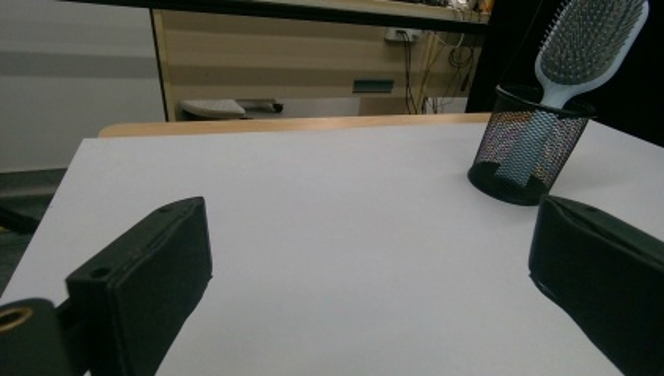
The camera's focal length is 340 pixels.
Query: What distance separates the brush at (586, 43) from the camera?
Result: About 318 mm
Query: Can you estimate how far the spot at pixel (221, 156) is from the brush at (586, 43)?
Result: About 371 mm
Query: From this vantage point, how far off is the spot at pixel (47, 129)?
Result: About 1172 mm
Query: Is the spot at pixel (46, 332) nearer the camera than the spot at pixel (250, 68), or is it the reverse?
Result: The spot at pixel (46, 332)
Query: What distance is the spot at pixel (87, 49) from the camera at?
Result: About 1106 mm
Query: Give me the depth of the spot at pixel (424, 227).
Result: About 289 mm
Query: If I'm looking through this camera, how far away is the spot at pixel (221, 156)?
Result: About 356 mm
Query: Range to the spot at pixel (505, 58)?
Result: About 1330 mm
